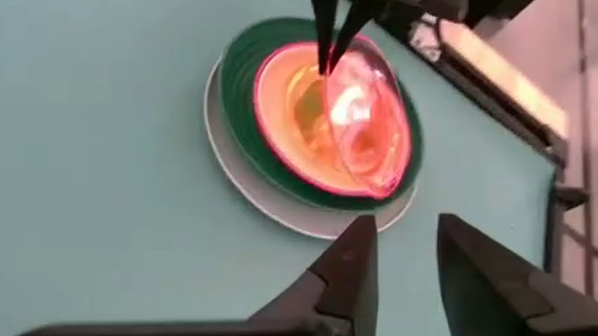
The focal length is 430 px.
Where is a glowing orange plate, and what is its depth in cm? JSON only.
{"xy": [329, 131], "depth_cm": 48.2}
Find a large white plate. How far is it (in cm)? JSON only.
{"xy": [320, 223], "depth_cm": 43.8}
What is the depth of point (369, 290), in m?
0.081
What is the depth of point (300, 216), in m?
0.430
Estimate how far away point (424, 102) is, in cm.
63.7
